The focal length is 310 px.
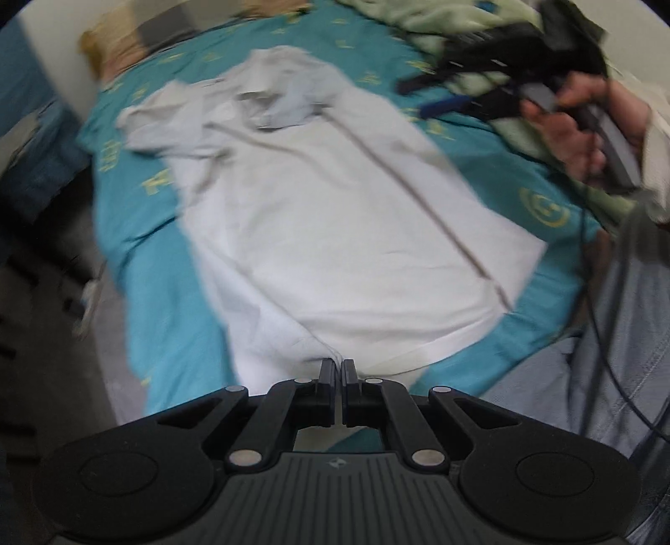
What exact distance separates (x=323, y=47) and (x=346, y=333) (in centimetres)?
65.6

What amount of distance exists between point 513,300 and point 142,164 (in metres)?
0.550

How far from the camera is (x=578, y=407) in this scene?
0.726 feet

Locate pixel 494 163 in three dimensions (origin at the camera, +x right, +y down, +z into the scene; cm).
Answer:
(22.8, -18.8, 39.0)

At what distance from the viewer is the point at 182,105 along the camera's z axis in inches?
16.96

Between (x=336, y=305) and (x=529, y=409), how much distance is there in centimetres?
20.6

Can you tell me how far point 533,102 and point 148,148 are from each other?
19.87 inches

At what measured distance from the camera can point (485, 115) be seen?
0.254 metres

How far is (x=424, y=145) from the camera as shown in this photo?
0.360 metres

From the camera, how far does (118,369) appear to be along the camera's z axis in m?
0.686

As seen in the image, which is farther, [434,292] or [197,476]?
[434,292]

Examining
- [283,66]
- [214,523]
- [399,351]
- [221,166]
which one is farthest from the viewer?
[283,66]

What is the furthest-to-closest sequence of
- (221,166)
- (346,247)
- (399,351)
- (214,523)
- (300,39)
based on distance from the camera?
(300,39) > (221,166) > (346,247) > (399,351) > (214,523)

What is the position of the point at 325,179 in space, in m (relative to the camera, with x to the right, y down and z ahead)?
(-0.015, -0.135, 0.359)

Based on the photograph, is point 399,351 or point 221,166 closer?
point 399,351

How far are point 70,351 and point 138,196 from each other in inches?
27.51

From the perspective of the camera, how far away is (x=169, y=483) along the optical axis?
47 mm

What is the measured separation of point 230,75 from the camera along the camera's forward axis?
483 millimetres

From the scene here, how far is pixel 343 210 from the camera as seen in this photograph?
34.0cm

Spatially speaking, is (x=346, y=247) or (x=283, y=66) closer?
(x=346, y=247)

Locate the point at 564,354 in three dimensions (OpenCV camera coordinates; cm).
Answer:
(24.0, 6.5, 26.5)

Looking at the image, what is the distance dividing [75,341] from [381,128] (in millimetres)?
1000

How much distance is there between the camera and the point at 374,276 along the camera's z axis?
0.996 feet
